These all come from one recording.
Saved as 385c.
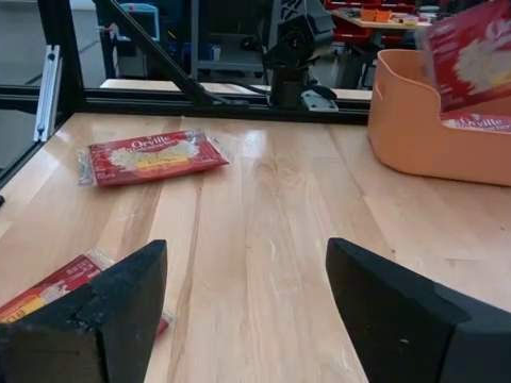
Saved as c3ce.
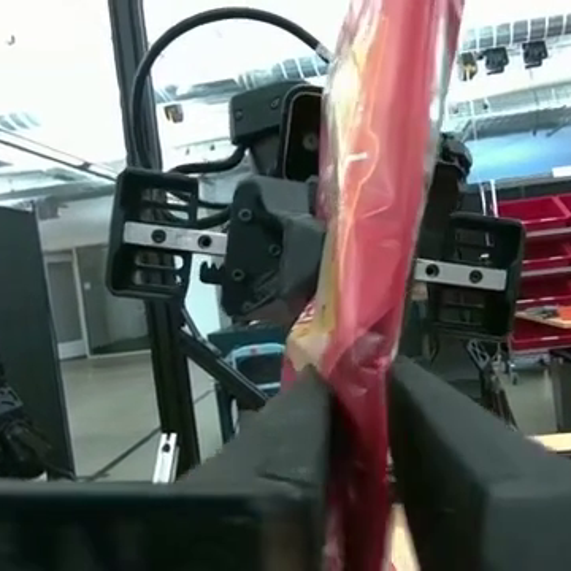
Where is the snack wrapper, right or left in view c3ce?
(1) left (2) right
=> (2)
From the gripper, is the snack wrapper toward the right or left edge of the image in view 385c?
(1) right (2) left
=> (2)
